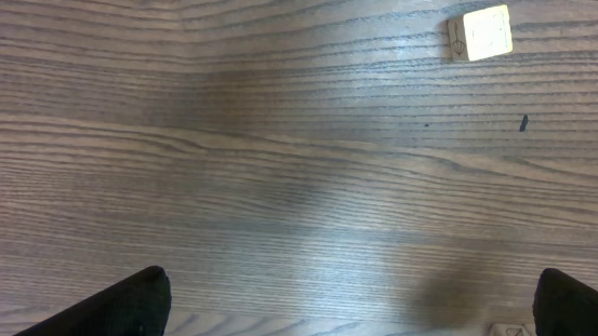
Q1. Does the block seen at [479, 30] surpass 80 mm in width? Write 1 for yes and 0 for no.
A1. 0

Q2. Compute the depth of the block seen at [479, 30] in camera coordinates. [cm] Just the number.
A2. 22.4

